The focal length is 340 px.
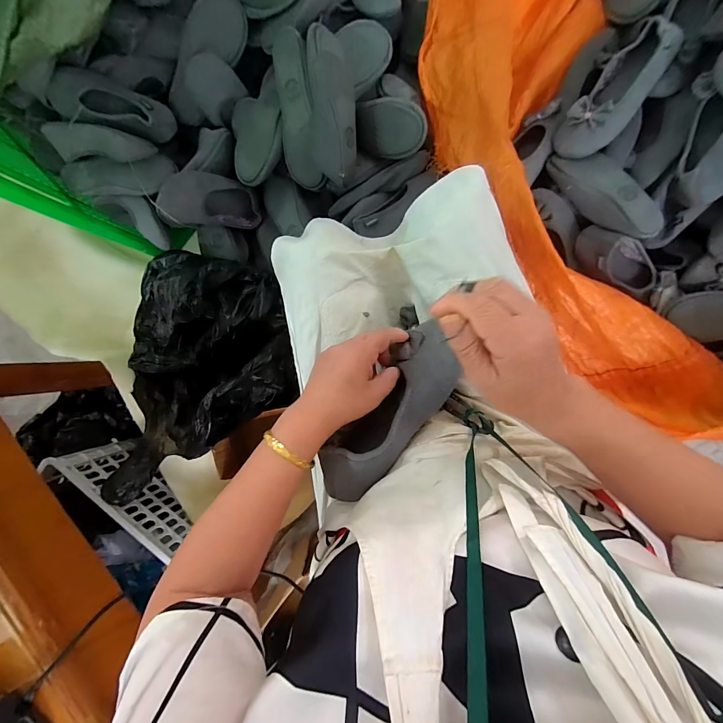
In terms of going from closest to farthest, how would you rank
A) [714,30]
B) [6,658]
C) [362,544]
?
[362,544] → [6,658] → [714,30]

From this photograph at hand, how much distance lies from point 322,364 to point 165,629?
245 millimetres

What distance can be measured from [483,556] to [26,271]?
4.277 feet

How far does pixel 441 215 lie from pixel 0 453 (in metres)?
0.676

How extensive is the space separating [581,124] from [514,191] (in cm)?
22.9

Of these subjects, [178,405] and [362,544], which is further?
[178,405]

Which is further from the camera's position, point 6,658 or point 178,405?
point 178,405

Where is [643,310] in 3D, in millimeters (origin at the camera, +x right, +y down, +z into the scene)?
(497, -91, 602)

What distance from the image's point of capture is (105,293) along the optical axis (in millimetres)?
1004

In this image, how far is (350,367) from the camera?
1.107 ft

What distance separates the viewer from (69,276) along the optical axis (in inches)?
38.63

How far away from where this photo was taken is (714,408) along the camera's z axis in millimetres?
660

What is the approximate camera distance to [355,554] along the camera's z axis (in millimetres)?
240

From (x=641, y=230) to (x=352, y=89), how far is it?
0.588 metres

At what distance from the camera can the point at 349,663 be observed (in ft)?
0.597

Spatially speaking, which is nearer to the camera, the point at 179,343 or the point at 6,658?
the point at 6,658

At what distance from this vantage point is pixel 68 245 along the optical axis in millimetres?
976

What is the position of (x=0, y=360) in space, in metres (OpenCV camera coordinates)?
(-1.052, -0.002, 0.994)

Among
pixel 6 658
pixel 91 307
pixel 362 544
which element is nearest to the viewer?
pixel 362 544

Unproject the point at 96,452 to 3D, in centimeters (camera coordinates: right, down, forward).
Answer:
(-63.6, 21.9, 81.9)

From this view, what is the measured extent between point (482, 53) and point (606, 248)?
1.424 feet

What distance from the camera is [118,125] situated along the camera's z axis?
65.3 centimetres

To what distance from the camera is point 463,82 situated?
64.3cm
